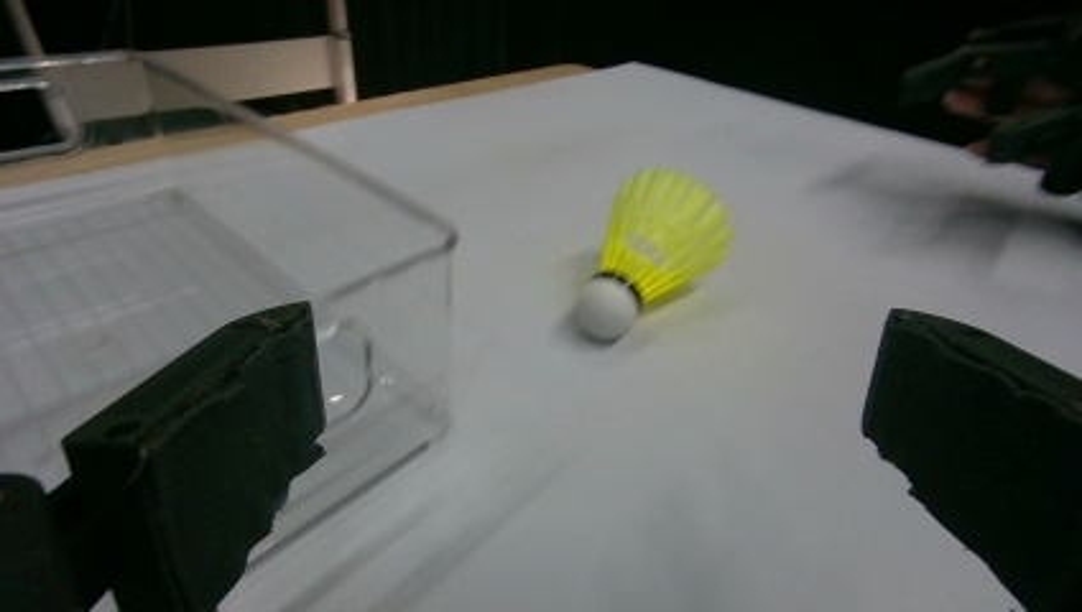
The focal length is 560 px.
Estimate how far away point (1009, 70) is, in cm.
36.0
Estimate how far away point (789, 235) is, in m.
0.354
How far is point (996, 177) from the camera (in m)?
0.483
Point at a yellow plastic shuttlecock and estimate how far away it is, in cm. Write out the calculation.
Position in the image: (669, 233)
Opposite edges: (606, 243), (697, 277)
Size in the image = √((697 - 606)² + (277 - 243)²) = 97 px
True size ≈ 4.8 cm
Distance from the camera = focal length · true size / size in the image = 560 · 4.8 / 97 = 27.7 cm
